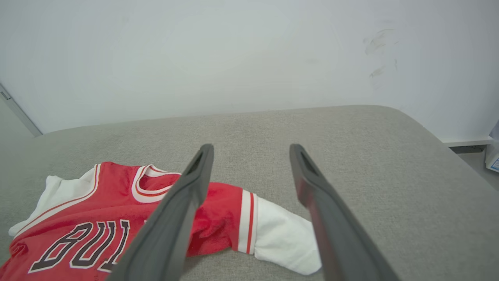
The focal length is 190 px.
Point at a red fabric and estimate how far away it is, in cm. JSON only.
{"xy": [111, 208], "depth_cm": 23.6}
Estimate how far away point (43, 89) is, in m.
0.708
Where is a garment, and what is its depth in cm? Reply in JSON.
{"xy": [75, 235], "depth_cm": 21.9}
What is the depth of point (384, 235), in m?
0.214
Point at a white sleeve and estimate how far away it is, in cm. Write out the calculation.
Location: (285, 243)
Endpoints: (278, 264), (295, 214)
Size in the image = √((295 - 278)² + (264 - 214)²) = 53 px
True size ≈ 5.3 cm
Distance from the camera = focal length · true size / size in the image = 190 · 5.3 / 53 = 19.0 cm
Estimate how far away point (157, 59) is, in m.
0.614
